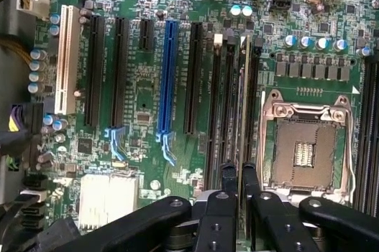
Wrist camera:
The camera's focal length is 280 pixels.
Width across the empty processor socket @ <306, 145>, please. Roughly is fine.
47mm
Estimate how far from the lens the empty processor socket @ <306, 145> is. Roughly is fine.
232mm
